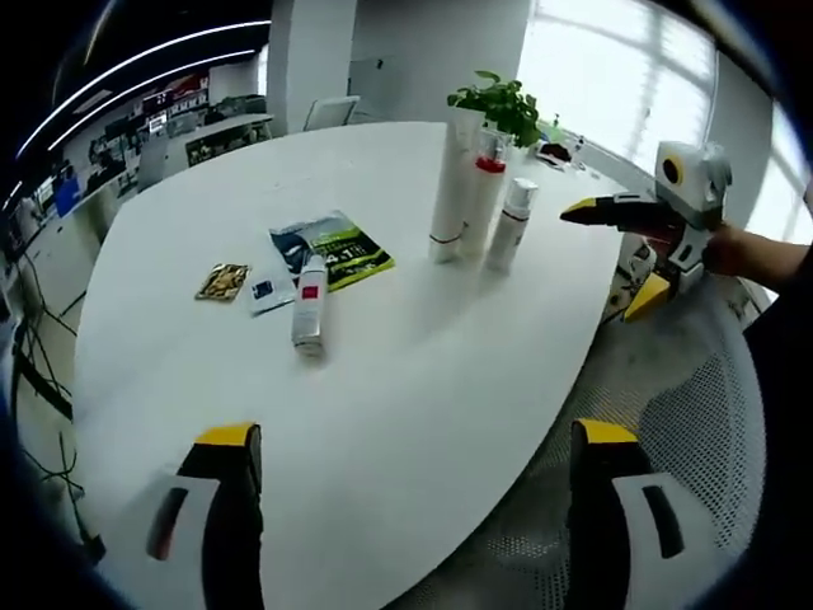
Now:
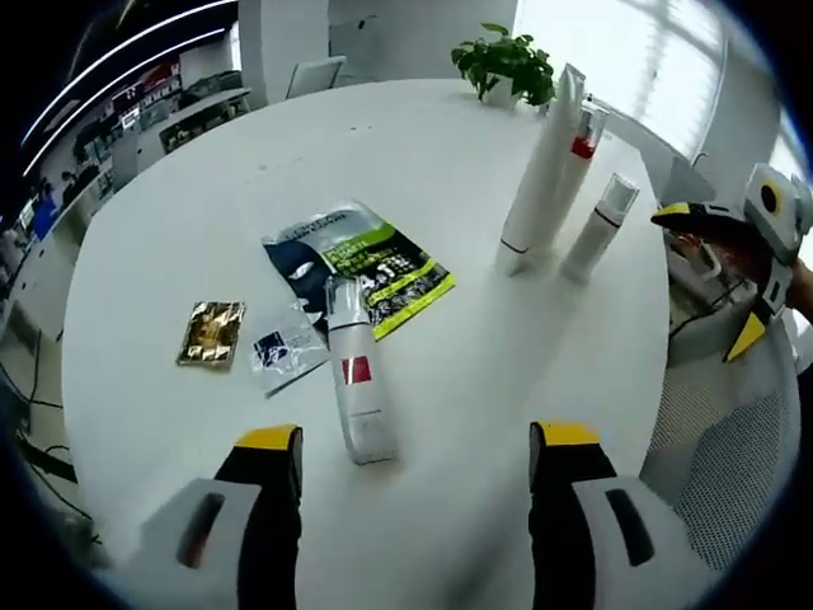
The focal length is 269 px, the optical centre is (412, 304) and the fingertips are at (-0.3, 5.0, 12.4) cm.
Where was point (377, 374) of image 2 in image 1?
[322, 296]
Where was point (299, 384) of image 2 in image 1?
[276, 310]
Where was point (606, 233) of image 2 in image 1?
[513, 227]
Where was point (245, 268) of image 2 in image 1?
[254, 246]
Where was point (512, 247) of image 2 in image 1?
[436, 238]
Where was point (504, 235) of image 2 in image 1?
[432, 231]
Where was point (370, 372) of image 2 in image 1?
[317, 294]
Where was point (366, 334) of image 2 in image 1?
[321, 277]
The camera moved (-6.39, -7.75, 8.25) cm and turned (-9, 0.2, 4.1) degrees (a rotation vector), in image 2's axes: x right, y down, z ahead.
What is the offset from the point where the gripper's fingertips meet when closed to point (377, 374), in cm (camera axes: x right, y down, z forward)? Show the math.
Match in image 1: (322, 296)
Lens distortion: small
Without the rotation = (322, 296) rotated by (9, -0.2, -4.1) degrees = (318, 260)
Shift in y = 260 - 374 = -114 px
Pixels from centre = 260 - 304 = -44 px
Depth = (focal length · move down - pixels from centre · move ahead) / shift = (269 · (-7.75) - (-44) · 8.25) / (-114) = (-2084.75 - (-363)) / (-114) = -1721.75 / (-114) = 15.1 cm
Right of the camera ≈ -2.0 cm
Down from the camera ≈ 4.1 cm
Offset = (right, down, depth) - fingertips = (-2.0, 4.1, 15.1) - (-0.3, 5.0, 12.4) = (-1.7, -0.9, 2.7) cm
Would closing now pinch that exact spot? no
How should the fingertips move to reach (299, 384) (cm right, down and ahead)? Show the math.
Match in image 1: (276, 310)
Lens distortion: small
Without the rotation = (276, 310) rotated by (9, -0.2, -4.1) degrees = (273, 277)
Shift in y = 277 - 384 = -107 px
Pixels from centre = 277 - 304 = -27 px
Depth = (focal length · move down - pixels from centre · move ahead) / shift = (269 · (-7.75) - (-27) · 8.25) / (-107) = (-2084.75 - (-222.75)) / (-107) = -1862 / (-107) = 17.4 cm
Right of the camera ≈ -8.1 cm
Down from the camera ≈ 5.7 cm
Offset = (right, down, depth) - fingertips = (-8.1, 5.7, 17.4) - (-0.3, 5.0, 12.4) = (-7.8, 0.7, 5.0) cm
Would closing now pinch that exact spot? no
